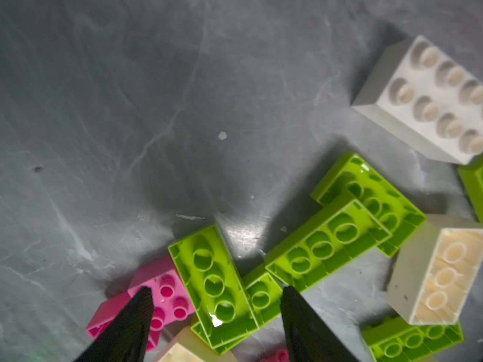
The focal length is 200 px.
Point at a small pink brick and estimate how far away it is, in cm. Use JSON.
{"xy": [108, 309], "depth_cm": 12.6}
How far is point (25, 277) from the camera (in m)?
0.134
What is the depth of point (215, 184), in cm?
12.3
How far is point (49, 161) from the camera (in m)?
0.116
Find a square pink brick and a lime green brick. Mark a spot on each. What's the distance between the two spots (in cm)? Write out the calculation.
Square pink brick: at (157, 275), depth ~ 11.8 cm
Lime green brick: at (342, 231), depth ~ 11.5 cm
Difference across the image ~ 10.9 cm
Depth difference = 11.8 - 11.5 = 0.3 cm
Straight-line distance = sqrt(difference across the image**2 + depth difference**2) = sqrt(10.9**2 + 0.3**2) = 10.9 cm
